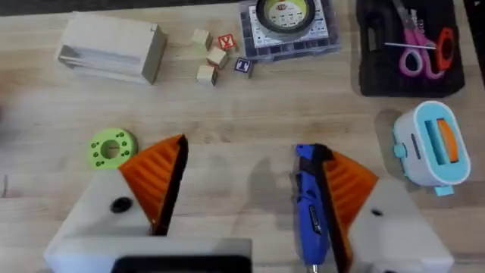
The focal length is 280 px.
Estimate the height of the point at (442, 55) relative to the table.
Relative to the table, the height of the point at (442, 55) is 8.0 centimetres.
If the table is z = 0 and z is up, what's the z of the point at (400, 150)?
The point at (400, 150) is 3.5 centimetres above the table.
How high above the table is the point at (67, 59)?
Measured up from the table, the point at (67, 59) is at 3.9 centimetres.
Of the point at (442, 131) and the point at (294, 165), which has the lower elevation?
The one that's lower is the point at (294, 165).
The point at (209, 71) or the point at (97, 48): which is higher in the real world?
Of the point at (209, 71) and the point at (97, 48), the point at (97, 48) is higher.
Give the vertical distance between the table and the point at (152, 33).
Measured up from the table, the point at (152, 33) is at 5.3 centimetres.
